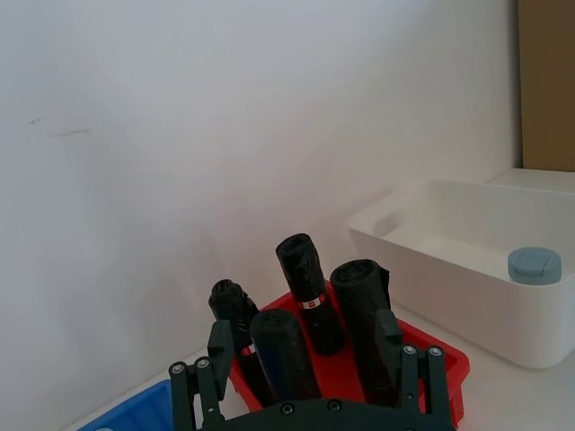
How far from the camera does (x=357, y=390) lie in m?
0.398

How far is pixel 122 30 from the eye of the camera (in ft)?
1.372

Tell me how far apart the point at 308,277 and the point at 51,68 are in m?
0.370

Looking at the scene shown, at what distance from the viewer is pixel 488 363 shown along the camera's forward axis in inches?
15.19

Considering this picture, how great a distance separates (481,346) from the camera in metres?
0.399

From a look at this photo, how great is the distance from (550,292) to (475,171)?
0.560 metres

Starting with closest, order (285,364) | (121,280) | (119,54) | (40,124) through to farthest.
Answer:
(285,364) → (40,124) → (119,54) → (121,280)

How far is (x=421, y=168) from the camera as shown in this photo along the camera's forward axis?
2.332 ft

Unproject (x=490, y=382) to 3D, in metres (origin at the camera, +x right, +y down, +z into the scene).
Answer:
(0.210, 0.179, 0.364)

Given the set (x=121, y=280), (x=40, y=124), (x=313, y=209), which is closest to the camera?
(x=40, y=124)

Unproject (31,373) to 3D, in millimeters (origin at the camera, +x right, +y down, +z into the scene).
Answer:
(-314, 198, 428)

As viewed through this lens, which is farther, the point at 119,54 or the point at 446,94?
the point at 446,94

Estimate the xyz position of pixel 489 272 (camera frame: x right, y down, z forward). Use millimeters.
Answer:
(291, 90, 512)

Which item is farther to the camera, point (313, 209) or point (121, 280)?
point (313, 209)

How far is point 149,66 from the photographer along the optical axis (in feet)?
1.441

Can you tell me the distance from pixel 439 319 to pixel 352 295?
0.636 ft

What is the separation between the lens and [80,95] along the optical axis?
1.339ft

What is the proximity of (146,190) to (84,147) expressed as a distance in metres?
0.088

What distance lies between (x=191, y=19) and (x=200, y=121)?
0.129 metres

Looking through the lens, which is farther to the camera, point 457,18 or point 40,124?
point 457,18

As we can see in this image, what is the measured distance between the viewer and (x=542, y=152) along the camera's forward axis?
0.800 metres

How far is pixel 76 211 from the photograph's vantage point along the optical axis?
42.5cm

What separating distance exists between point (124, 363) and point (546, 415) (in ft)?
1.606
